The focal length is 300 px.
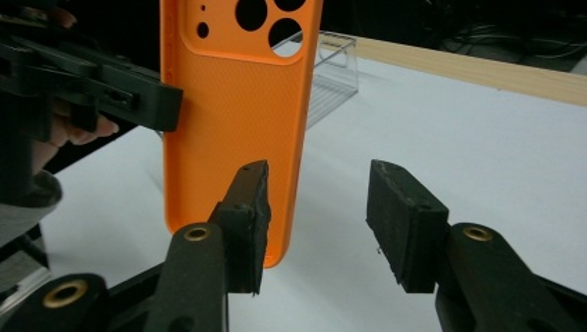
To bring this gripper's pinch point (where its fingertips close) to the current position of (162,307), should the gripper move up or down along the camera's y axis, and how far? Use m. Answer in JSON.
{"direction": "down", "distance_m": 0.017}

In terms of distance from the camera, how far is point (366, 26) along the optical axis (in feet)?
4.959

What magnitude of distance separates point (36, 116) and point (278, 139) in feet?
0.425

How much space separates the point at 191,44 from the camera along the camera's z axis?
0.495 ft

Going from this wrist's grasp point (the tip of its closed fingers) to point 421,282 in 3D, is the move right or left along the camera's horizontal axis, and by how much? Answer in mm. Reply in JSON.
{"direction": "right", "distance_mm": 24}

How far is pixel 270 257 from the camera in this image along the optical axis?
164 millimetres

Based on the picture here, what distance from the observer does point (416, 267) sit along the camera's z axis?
7.4 centimetres

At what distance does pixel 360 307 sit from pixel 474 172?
16.6cm

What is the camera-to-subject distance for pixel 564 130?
0.289 m

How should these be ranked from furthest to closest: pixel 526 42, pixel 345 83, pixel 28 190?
pixel 526 42 → pixel 345 83 → pixel 28 190

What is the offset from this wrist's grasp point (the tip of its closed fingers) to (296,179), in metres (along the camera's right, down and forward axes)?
(-0.007, 0.000, 0.032)

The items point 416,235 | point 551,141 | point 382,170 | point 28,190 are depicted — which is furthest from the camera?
point 551,141

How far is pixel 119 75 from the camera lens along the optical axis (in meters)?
0.145

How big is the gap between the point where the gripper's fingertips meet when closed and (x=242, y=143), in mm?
58

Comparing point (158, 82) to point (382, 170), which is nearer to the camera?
point (382, 170)

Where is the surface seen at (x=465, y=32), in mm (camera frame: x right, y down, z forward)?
(983, -758, 1698)

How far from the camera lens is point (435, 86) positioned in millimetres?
386

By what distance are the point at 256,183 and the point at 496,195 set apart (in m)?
0.254

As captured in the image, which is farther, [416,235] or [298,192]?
[298,192]

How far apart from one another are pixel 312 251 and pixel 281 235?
0.376ft

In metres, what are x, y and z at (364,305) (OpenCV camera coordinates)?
(0.053, 0.102, 0.220)

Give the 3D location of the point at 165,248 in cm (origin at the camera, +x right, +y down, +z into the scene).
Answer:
(-12.7, 8.3, 29.9)

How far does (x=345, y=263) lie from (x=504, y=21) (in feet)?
6.105

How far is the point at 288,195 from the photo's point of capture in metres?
0.145

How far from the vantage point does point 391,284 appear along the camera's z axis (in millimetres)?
226

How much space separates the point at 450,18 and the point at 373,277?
1859 millimetres

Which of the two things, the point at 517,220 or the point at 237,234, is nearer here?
the point at 237,234
